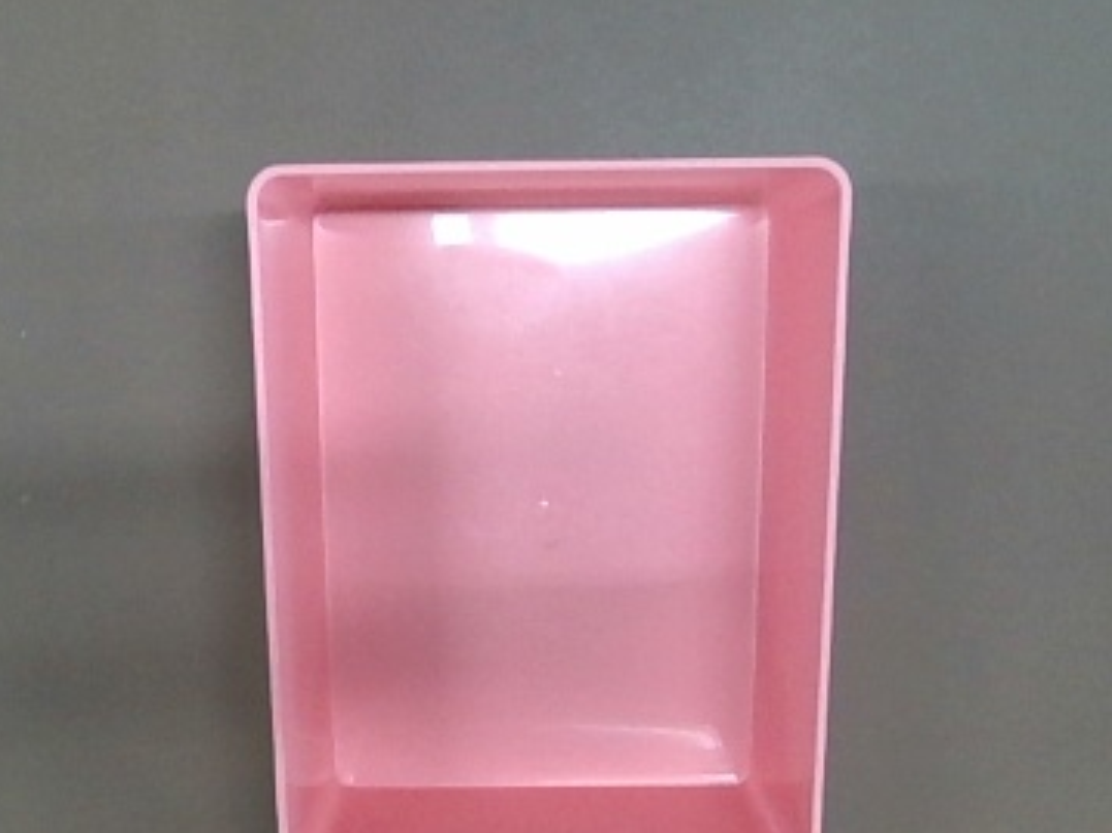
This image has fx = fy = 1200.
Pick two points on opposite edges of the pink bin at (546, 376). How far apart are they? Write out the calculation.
Real size ≈ 24.5 cm
Opposite edges: (264, 532), (831, 527)
Size in the image = √((831 - 264)² + (532 - 527)²) = 567 px
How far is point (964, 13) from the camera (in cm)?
54.8
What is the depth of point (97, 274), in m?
0.581
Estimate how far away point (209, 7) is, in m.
0.554
